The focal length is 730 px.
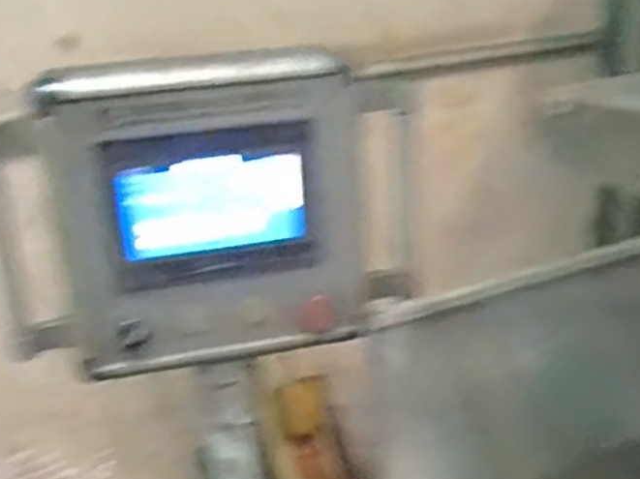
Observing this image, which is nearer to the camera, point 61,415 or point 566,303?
point 566,303

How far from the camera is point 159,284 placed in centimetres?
70.0

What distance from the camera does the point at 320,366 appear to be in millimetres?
1523

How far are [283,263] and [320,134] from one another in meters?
0.131

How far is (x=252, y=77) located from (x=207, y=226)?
0.477ft

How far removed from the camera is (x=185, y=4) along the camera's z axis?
5.153ft

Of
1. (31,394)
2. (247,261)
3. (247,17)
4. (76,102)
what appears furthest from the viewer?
(247,17)

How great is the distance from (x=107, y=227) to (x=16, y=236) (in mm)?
81

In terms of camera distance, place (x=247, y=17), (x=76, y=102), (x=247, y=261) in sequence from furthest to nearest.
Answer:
(x=247, y=17) → (x=247, y=261) → (x=76, y=102)

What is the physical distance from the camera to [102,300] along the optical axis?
69.5 cm

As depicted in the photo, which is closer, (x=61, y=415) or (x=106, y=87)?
(x=106, y=87)

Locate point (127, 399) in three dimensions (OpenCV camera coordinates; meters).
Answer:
(-0.406, 0.337, 1.534)

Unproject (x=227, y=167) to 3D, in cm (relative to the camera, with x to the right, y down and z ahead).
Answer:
(-8.6, -6.6, 67.4)

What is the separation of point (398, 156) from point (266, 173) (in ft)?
0.455

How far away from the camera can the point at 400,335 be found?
68.2 cm

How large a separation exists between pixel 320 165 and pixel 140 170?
16.9 cm

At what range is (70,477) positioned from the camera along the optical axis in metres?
1.530

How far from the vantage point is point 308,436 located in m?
1.556

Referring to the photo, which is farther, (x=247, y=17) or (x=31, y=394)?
(x=247, y=17)

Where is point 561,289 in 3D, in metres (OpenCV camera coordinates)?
(0.239, 0.050, 0.740)

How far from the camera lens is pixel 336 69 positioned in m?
0.691

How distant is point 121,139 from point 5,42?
40.21 inches

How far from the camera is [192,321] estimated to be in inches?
27.94
